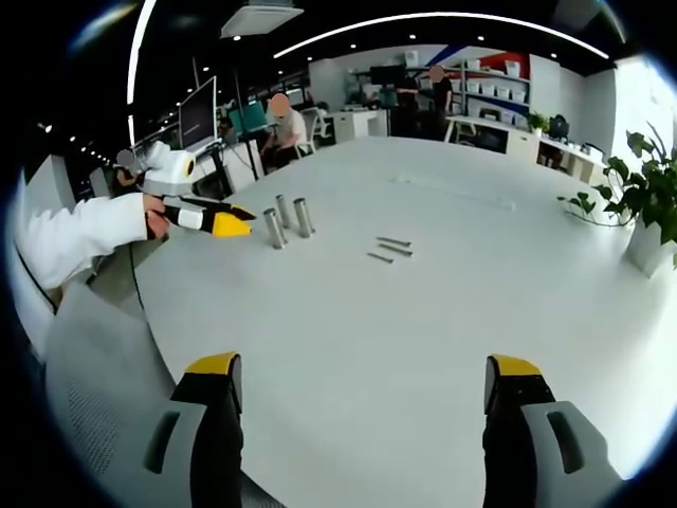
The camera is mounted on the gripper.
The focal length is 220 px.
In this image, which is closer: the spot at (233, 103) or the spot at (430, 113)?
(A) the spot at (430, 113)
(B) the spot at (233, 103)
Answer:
B
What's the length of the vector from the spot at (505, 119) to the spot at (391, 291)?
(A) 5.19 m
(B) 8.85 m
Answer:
A
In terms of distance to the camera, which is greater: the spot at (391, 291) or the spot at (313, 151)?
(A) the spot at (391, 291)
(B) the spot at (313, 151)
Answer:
B
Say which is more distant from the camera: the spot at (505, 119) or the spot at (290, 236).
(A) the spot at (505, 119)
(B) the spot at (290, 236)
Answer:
A
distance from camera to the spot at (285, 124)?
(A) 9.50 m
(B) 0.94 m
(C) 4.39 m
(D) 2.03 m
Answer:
D
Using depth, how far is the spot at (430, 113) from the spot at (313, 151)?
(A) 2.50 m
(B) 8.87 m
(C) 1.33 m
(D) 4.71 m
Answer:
A
